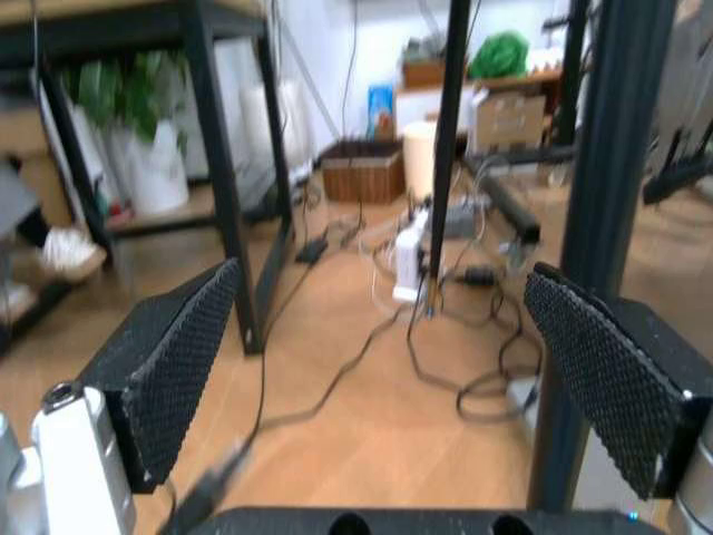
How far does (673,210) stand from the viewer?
1536 mm

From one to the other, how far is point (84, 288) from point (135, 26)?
1.13m

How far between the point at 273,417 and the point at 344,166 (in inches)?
49.59

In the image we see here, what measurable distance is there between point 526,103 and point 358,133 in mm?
1109

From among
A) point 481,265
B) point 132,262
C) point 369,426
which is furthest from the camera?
point 132,262

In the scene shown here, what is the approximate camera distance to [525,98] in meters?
2.02

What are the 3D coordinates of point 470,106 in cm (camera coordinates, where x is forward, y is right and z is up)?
(211.5, 68.9, 72.2)

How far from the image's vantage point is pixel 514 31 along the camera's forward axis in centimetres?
233.5

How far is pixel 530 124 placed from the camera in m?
2.02

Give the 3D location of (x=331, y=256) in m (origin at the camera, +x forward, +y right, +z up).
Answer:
(1.508, -0.094, 0.041)

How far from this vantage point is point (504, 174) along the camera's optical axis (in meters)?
2.05

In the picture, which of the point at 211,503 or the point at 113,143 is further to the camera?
the point at 113,143

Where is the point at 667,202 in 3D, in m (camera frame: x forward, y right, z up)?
(1.596, 1.404, 0.227)

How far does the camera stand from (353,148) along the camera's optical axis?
7.207 ft

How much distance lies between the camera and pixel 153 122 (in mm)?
2036

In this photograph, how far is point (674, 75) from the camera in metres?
1.04

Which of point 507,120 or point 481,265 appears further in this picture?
point 507,120

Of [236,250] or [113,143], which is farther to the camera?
[113,143]

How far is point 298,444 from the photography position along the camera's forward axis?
80.3 cm

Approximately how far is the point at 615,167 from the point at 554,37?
8.319ft

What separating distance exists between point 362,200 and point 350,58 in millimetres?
944

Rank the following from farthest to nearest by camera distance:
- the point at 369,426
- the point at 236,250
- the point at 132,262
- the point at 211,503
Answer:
the point at 132,262 → the point at 236,250 → the point at 369,426 → the point at 211,503

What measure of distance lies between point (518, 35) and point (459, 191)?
2.891 feet
